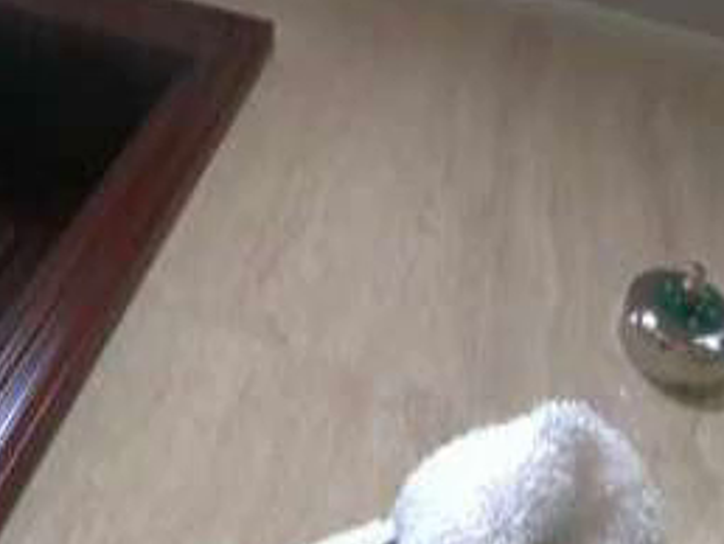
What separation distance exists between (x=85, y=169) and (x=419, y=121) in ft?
1.070

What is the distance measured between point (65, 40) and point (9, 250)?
15.8 cm

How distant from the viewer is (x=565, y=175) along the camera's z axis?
0.819m

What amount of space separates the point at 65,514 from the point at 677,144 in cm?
63.3

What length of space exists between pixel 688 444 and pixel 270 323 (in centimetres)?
28.8

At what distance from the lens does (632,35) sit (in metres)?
1.022

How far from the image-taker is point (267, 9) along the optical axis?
38.07 inches

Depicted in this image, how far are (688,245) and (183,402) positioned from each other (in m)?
0.437

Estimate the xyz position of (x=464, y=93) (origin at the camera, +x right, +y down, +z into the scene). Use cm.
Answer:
(10.1, -13.1, 89.2)

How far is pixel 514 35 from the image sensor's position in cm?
99.4

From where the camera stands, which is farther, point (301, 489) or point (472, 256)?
point (472, 256)

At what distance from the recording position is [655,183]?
828mm

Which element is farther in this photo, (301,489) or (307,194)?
(307,194)

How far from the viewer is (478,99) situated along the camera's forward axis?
35.00 inches

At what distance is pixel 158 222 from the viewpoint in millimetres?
688

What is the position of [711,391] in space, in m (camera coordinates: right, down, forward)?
(0.249, 0.063, 0.642)

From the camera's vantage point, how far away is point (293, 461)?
552 millimetres

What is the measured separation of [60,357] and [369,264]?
234 mm

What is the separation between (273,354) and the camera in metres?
0.615

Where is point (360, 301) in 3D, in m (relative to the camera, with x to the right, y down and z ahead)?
(0.000, 0.015, 0.662)
